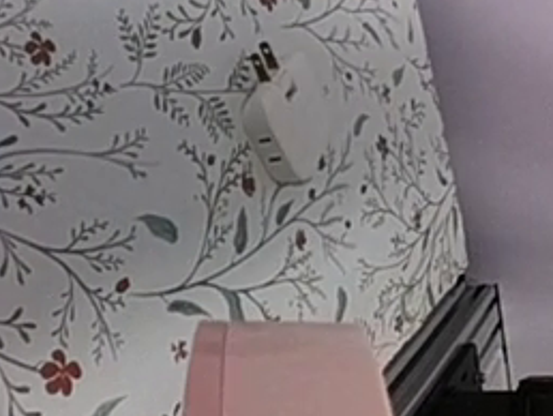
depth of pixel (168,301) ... 317 millimetres.
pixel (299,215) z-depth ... 417 millimetres.
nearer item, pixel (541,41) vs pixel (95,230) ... Pixel (95,230).
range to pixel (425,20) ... 698 millimetres.
